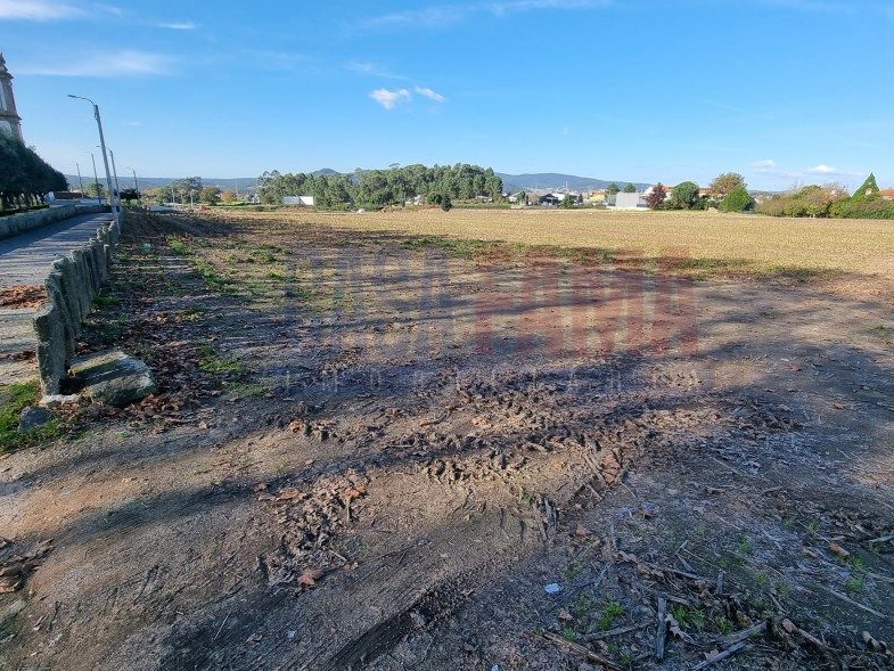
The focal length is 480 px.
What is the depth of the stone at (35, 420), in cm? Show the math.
Edges: (18, 425), (52, 414)
Physical size ≈ 35.7 cm
Size in pixels = √((52 − 18)² + (425 − 414)²) = 36 px
Depth = focal length × physical size ÷ size in pixels = 480 × 35.7 ÷ 36 = 476.0 cm
